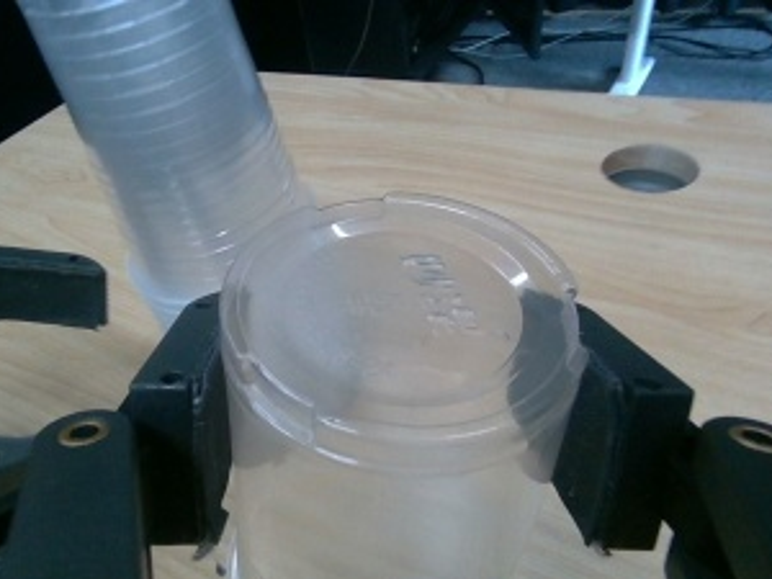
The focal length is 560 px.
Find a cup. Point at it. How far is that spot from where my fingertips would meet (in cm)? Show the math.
Where the fingertips would meet: pixel (370, 340), depth: about 11.2 cm
Cup: pixel (405, 353), depth: about 8.2 cm
Ahead = object depth - fingertip depth = 8.2 - 11.2 = -3.0 cm
Right of the fingertips: about 0.3 cm
Down from the fingertips: about 0.0 cm
Total distance = sqrt(ahead^2 + right^2 + down^2) = sqrt((-3.0)^2 + 0.3^2 + 0.0^2) = 3.0 cm
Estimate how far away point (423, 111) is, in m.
0.421
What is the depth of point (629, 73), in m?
1.459
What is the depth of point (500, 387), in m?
0.077
